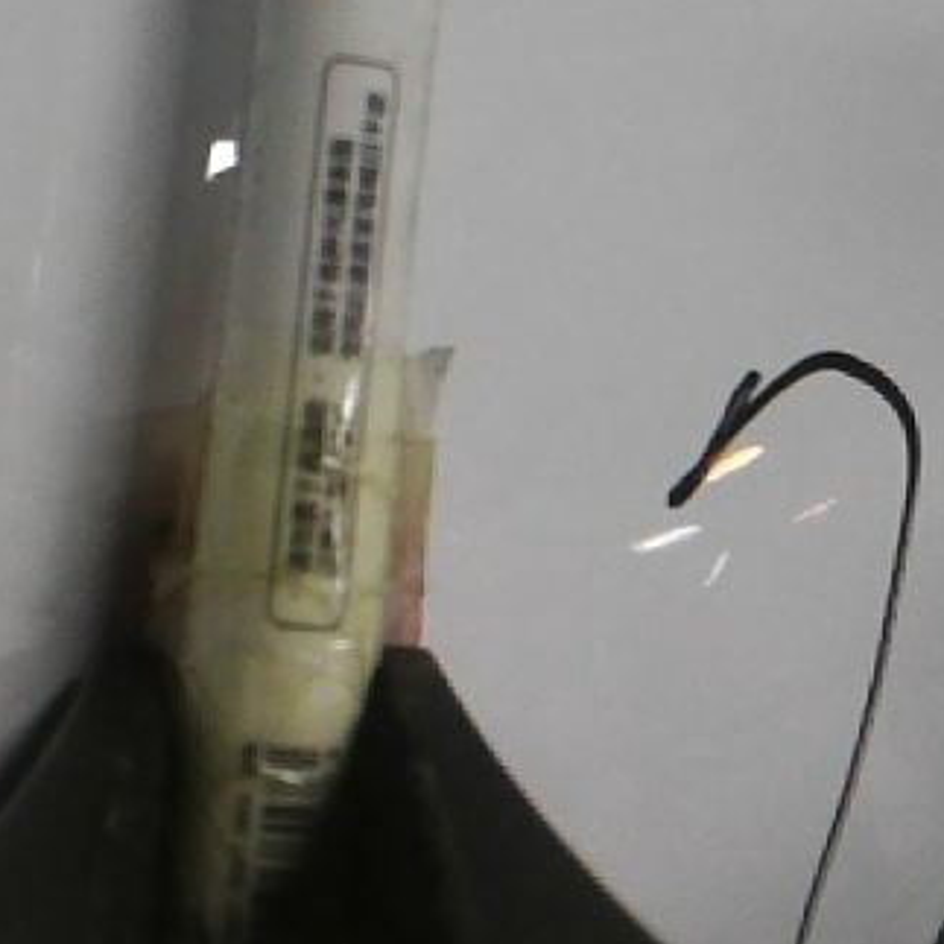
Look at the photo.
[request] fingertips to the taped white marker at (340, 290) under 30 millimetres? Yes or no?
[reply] no
